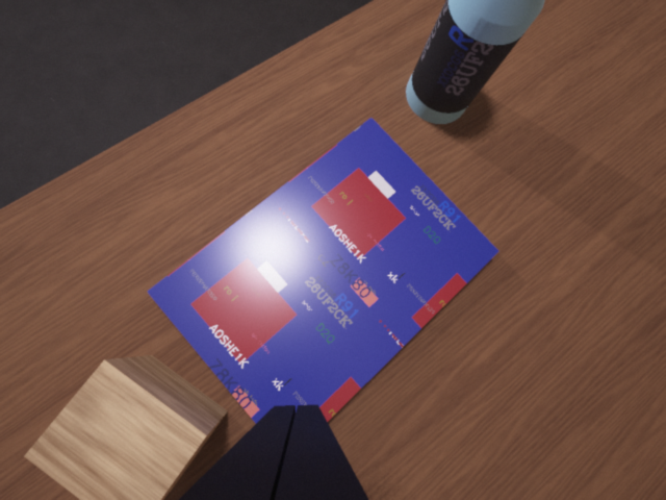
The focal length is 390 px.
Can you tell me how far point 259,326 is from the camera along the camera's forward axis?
0.241 meters

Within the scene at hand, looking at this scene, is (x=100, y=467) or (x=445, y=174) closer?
(x=100, y=467)

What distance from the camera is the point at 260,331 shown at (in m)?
0.241

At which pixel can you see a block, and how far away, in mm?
(127, 432), 176 mm

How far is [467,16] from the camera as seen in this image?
215 mm

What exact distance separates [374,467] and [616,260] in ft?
0.765

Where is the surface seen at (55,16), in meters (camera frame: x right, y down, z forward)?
(-0.813, -0.684, 1.146)

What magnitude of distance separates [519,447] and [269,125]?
281mm

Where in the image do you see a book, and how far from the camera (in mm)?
(325, 277), 253 mm

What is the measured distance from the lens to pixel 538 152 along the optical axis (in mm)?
309

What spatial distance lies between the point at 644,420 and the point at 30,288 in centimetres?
41.6

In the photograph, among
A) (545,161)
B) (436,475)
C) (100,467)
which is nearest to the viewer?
(100,467)

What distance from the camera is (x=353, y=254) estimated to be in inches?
10.17

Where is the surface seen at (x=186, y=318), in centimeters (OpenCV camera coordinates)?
(-8.9, 4.1, 23.7)

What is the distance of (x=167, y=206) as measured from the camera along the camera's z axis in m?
0.266

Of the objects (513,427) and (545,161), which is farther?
(545,161)

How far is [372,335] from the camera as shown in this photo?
0.248m

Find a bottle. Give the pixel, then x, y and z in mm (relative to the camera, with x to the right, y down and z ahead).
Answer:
(465, 54), at (80, -117, 235)

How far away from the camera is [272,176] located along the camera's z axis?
28.0 cm

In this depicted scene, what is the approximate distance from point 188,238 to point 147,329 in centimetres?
6.4
